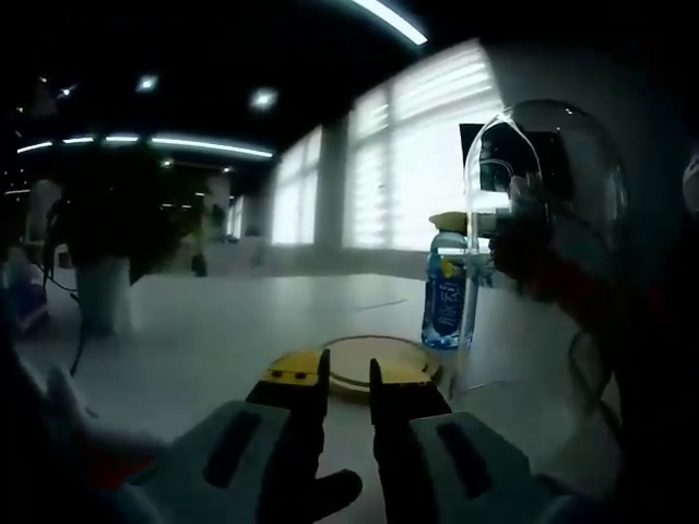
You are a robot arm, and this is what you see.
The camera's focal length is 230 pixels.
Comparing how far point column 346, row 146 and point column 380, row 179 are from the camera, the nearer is point column 380, row 179.
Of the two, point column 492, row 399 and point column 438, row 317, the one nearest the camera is point column 492, row 399.
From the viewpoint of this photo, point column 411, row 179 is 1.84 m away.
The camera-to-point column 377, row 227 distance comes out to 2.10 m.
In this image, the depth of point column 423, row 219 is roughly 1.74 m.
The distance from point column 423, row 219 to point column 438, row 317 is 1.52 m.
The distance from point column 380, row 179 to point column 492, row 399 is 2.11 m.
